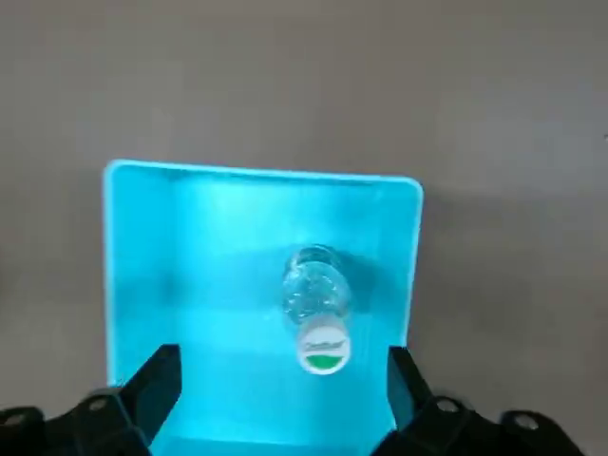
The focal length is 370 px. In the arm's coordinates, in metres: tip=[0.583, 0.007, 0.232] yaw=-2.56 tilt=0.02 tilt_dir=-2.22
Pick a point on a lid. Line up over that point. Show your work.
Lid: at (324, 341)
Spot straight below the gripper: (297, 262)
Error right in the image ≈ 0.019 m
Error up in the image ≈ -0.018 m
Image right, in the arm's axes = (cos(yaw), sin(yaw)) = (cos(-2.56), sin(-2.56)) = (-0.836, -0.549)
Image up, in the arm's axes = (-sin(yaw), cos(yaw)) = (0.549, -0.836)
Move = error right × image right + error up × image up = 0.019 × (-0.836, -0.549) + (-0.018) × (0.549, -0.836) = (-0.026, 0.005) m
New position = tip + move = (0.583, 0.007) + (-0.026, 0.005) = (0.557, 0.012) m
Distance to move = √((-0.026)² + 0.005²) = 0.026 m
Already lined up (within 0.02 m)? 0.026 ≥ 0.02, so no
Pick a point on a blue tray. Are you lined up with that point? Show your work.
Blue tray: at (201, 237)
Spot straight below the gripper: (297, 262)
Error right in the image ≈ -0.099 m
Error up in the image ≈ 0.019 m
Image right, in the arm's axes = (cos(yaw), sin(yaw)) = (cos(-2.56), sin(-2.56)) = (-0.836, -0.549)
Image up, in the arm's axes = (-sin(yaw), cos(yaw)) = (0.549, -0.836)
Move = error right × image right + error up × image up = -0.099 × (-0.836, -0.549) + 0.019 × (0.549, -0.836) = (0.093, 0.038) m
New position = tip + move = (0.583, 0.007) + (0.093, 0.038) = (0.676, 0.045) m
Distance to move = √(0.093² + 0.038²) = 0.100 m
Lined up (within 0.02 m)? 0.100 ≥ 0.02, so no
